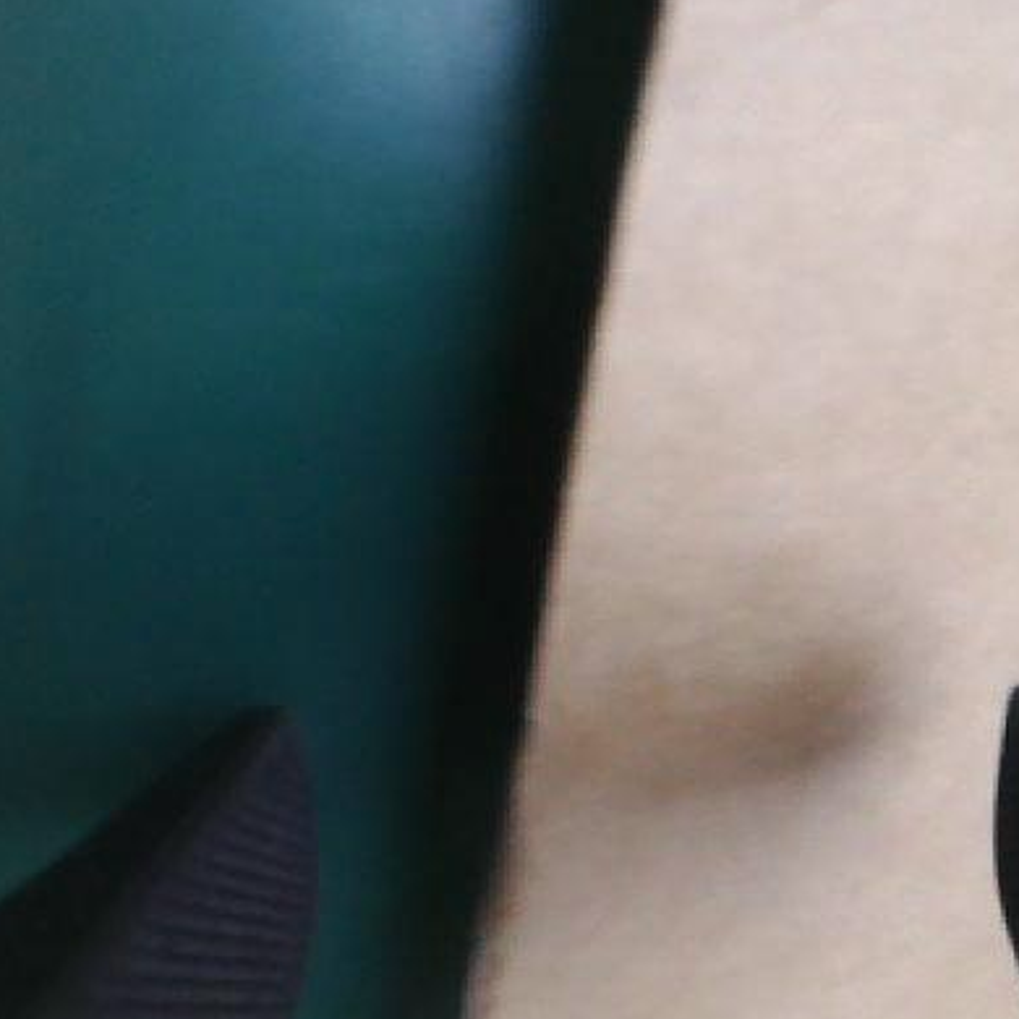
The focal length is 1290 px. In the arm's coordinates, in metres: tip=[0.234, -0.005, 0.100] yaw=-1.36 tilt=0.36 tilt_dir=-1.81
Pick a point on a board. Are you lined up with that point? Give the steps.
Board: pixel (996, 361)
Where the gripper would land: (630, 733)
Gap right in the picture ≈ 0.042 m
Gap up in the picture ≈ 0.030 m
Picture right, in the arm's axes = (cos(yaw), sin(yaw)) = (cos(-1.36), sin(-1.36)) = (0.209, -0.978)
Picture up, in the arm's axes = (-sin(yaw), cos(yaw)) = (0.978, 0.209)
Move = gap right × picture right + gap up × picture up = 0.042 × (0.209, -0.978) + 0.030 × (0.978, 0.209) = (0.038, -0.035) m
New position = tip + move = (0.234, -0.005) + (0.038, -0.035) = (0.272, -0.040) m
Length of the move = √(0.038² + (-0.035)²) = 0.052 m
Lined up (within 0.02 m)? 0.052 ≥ 0.02, so no
